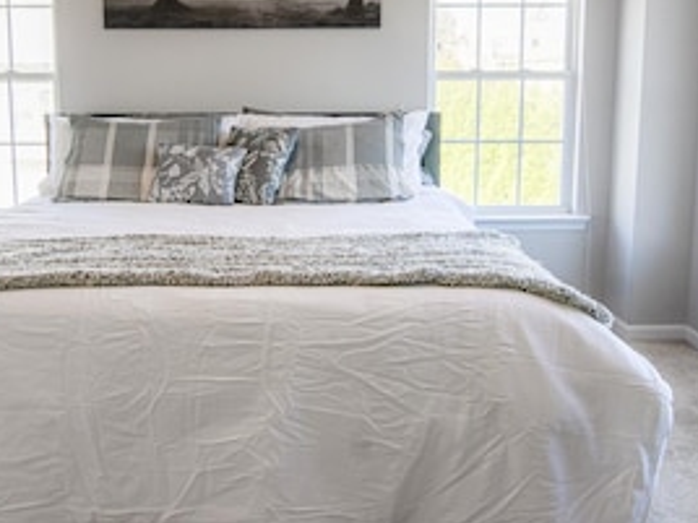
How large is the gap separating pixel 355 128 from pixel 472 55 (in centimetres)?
93

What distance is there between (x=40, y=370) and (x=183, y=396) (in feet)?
1.08

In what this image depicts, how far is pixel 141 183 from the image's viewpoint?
3.16 m

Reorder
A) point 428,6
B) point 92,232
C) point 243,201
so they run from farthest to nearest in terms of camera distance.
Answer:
point 428,6 > point 243,201 > point 92,232

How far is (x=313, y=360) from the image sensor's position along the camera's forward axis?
173 centimetres

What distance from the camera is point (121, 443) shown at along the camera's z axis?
5.61 ft

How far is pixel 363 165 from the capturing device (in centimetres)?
318

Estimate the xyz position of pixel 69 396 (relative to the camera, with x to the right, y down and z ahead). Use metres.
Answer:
(-0.64, 0.30, 1.69)

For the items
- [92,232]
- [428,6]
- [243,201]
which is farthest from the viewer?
[428,6]

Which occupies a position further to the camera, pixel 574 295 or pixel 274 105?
pixel 274 105

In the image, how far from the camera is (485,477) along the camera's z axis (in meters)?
1.77

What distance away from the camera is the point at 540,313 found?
1.79m

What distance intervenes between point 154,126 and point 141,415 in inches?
75.3

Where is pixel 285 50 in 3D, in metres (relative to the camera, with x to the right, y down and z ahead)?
(-0.32, -1.06, 3.59)

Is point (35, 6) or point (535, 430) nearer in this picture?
point (535, 430)

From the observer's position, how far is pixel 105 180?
3.15 meters

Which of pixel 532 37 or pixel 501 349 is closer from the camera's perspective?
pixel 501 349

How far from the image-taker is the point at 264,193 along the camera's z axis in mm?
3063

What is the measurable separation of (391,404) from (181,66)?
2431 mm

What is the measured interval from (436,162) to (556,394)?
211 cm

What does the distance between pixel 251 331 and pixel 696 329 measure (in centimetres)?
273

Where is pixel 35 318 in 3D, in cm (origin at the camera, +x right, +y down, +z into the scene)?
(-73, 13, 169)

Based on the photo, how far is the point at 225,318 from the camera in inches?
67.9
